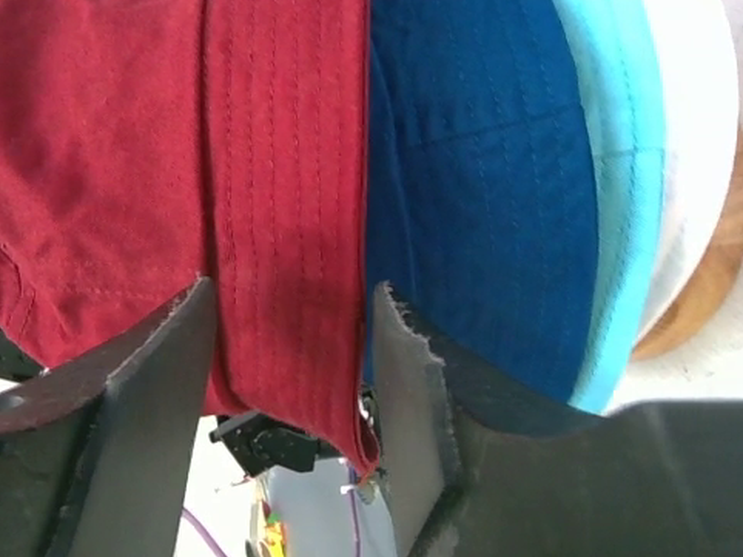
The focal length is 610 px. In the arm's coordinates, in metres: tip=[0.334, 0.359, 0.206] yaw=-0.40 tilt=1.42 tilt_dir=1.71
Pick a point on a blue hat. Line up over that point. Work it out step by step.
Blue hat: at (483, 213)
Where the gripper would land: (513, 296)
Offset right in the picture ≈ 0.004 m
Offset up in the picture ≈ 0.022 m
Picture right, in the arm's axes = (cos(yaw), sin(yaw)) = (cos(-0.40), sin(-0.40)) = (0.921, -0.389)
Picture up, in the arm's axes = (-sin(yaw), cos(yaw)) = (0.389, 0.921)
Move = offset right * picture right + offset up * picture up = 0.004 * (0.921, -0.389) + 0.022 * (0.389, 0.921) = (0.012, 0.019) m
Target = tip + move = (0.334, 0.359) + (0.012, 0.019) = (0.346, 0.378) m
Distance to move = sqrt(0.012^2 + 0.019^2) = 0.022 m
Lined up before the move (within 0.02 m)? 0.022 >= 0.02, so no
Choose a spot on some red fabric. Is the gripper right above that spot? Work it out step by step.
Red fabric: at (144, 125)
Where the gripper would land: (513, 296)
Offset right in the picture ≈ -0.027 m
Offset up in the picture ≈ 0.047 m
Picture right, in the arm's axes = (cos(yaw), sin(yaw)) = (cos(-0.40), sin(-0.40)) = (0.921, -0.389)
Picture up, in the arm's axes = (-sin(yaw), cos(yaw)) = (0.389, 0.921)
Move = offset right * picture right + offset up * picture up = -0.027 * (0.921, -0.389) + 0.047 * (0.389, 0.921) = (-0.007, 0.054) m
Target = tip + move = (0.334, 0.359) + (-0.007, 0.054) = (0.327, 0.413) m
Distance to move = sqrt((-0.007)^2 + 0.054^2) = 0.054 m
Lined up (within 0.02 m)? 0.054 >= 0.02, so no
